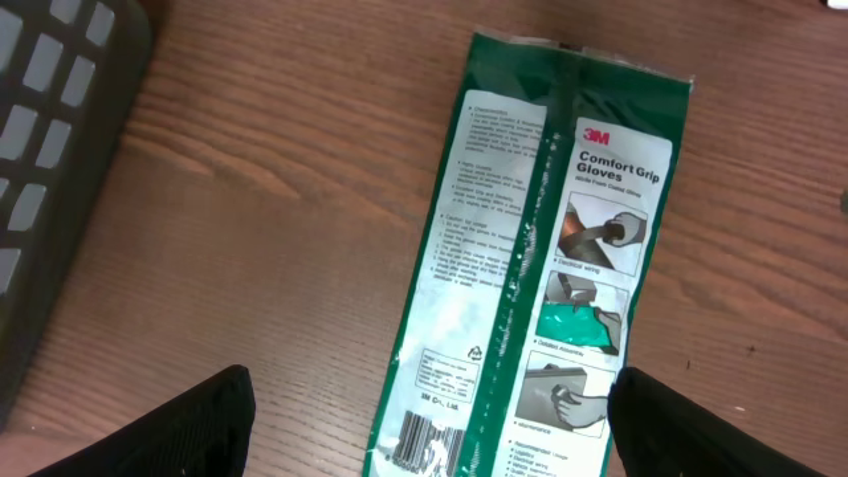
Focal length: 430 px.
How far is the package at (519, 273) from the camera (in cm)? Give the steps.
True size ≈ 12.8 cm
Edge pixels: (420, 250), (636, 300)
Size in the image = √((636 − 420)² + (300 − 250)²) = 222 px
Distance from the camera = focal length × true size ÷ size in the image = 430 × 12.8 ÷ 222 = 24.8 cm
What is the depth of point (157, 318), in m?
0.273
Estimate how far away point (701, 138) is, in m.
0.264
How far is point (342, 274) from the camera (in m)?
0.269
